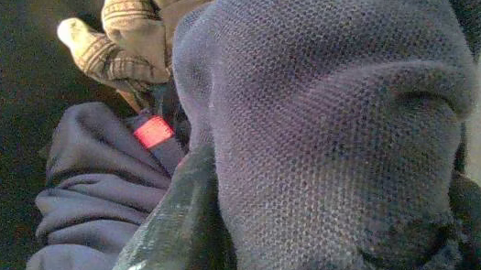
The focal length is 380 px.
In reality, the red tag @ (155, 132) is 0.7 in wide.
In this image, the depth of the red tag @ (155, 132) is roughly 8.5 in.
